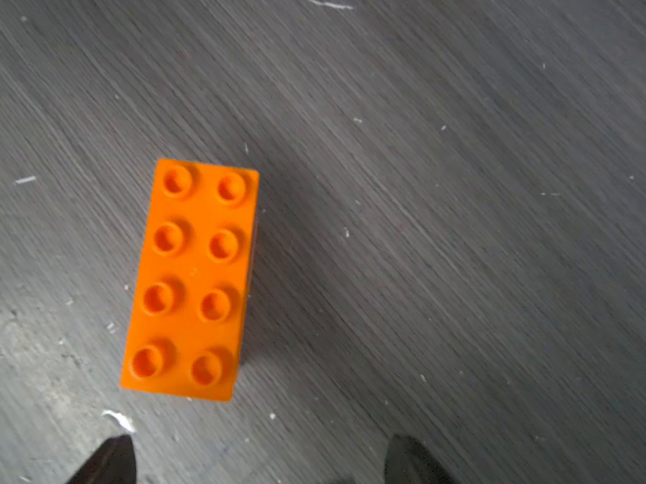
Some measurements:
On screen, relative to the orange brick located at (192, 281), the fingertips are lower.
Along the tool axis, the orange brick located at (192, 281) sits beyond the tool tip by 3.0 centimetres.
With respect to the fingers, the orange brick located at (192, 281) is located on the left.
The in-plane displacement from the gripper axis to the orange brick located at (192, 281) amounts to 2.3 centimetres to the left and 2.6 centimetres up.
